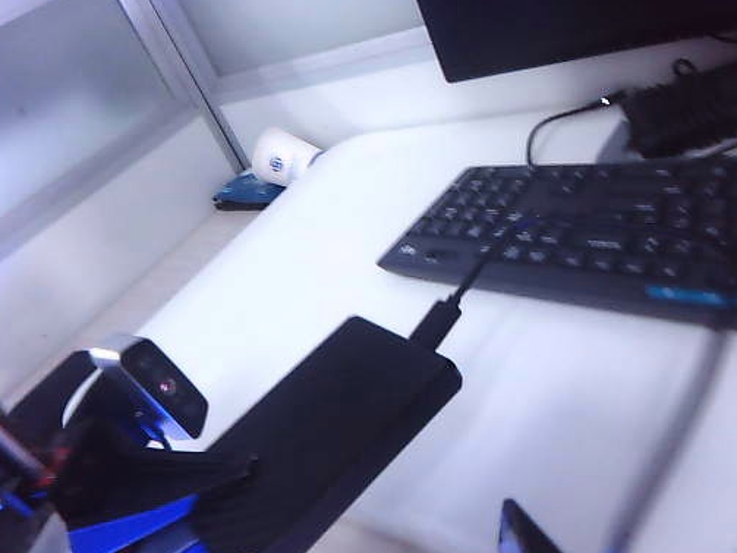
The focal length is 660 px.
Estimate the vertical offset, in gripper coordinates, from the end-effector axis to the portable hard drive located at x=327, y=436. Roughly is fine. Down: 13 centimetres.
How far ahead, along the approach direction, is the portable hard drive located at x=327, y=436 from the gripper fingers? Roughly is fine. 13 centimetres.
